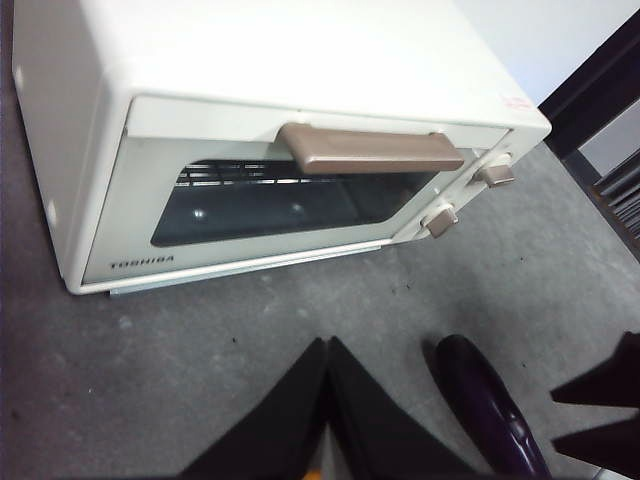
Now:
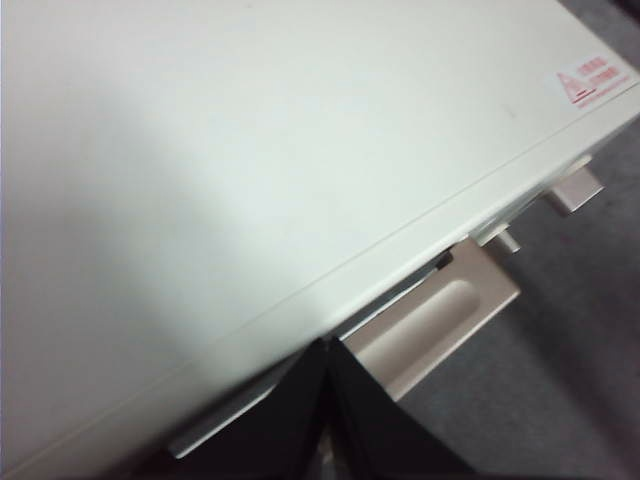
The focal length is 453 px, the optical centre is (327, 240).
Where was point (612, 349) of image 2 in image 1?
[507, 340]
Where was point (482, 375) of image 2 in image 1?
[414, 320]
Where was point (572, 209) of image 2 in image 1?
[493, 181]
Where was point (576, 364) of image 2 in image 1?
[480, 339]
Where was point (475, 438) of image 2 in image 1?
[403, 354]
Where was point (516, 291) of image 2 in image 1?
[461, 157]
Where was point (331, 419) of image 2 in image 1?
on the gripper
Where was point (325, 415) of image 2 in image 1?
on the gripper
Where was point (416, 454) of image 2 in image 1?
on the gripper
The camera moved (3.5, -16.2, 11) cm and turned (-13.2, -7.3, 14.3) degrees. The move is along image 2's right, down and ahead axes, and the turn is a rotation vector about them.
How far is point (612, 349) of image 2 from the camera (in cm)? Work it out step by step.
Match in image 1: (507, 340)
Lens distortion: small
Without the rotation = (507, 340) rotated by (13.2, 7.3, -14.3) degrees = (582, 181)
Parallax in y = 181 − 349 = -168 px
Pixels from centre = 181 − 240 = -59 px
Depth = (focal length × move down − pixels from centre × move ahead) / parallax = (453 × (-16.2) − (-59) × 11) / (-168) = (-7338.6 − (-649)) / (-168) = -6689.6 / (-168) = 39.8 cm
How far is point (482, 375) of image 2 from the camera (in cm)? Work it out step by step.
Match in image 1: (414, 320)
Lens distortion: small
Without the rotation = (414, 320) rotated by (13.2, 7.3, -14.3) degrees = (479, 185)
Parallax in y = 185 − 375 = -190 px
Pixels from centre = 185 − 240 = -55 px
Depth = (focal length × move down − pixels from centre × move ahead) / parallax = (453 × (-16.2) − (-55) × 11) / (-190) = (-7338.6 − (-605)) / (-190) = -6733.6 / (-190) = 35.4 cm
